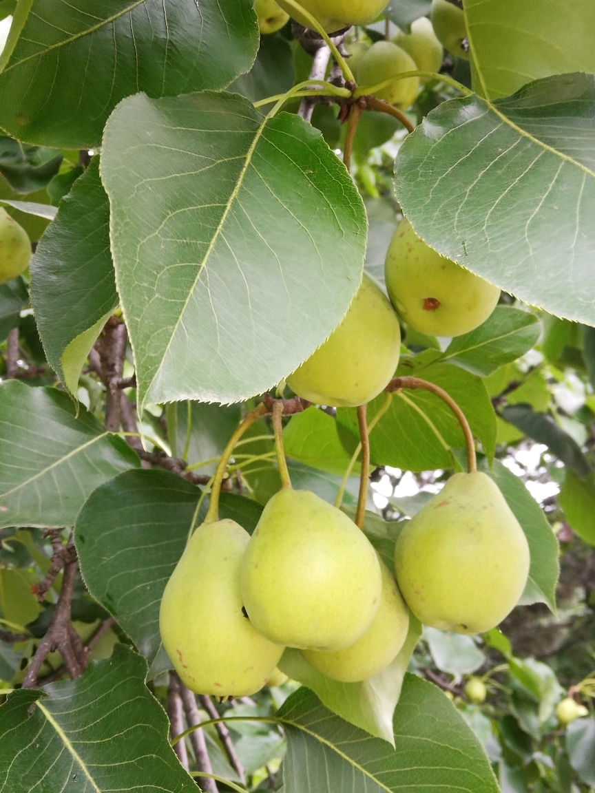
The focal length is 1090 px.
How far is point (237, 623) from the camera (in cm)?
31.3
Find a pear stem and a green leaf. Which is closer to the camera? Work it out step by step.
Pear stem: pixel (365, 466), depth ~ 36.3 cm
Green leaf: pixel (225, 241), depth ~ 27.8 cm
Depths: 27.8 < 36.3
Answer: green leaf
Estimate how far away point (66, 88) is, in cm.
34.4
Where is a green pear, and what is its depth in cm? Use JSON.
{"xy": [213, 617], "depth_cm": 31.2}
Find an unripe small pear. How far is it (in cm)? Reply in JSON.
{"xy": [310, 575], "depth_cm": 30.2}
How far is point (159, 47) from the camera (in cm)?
34.4
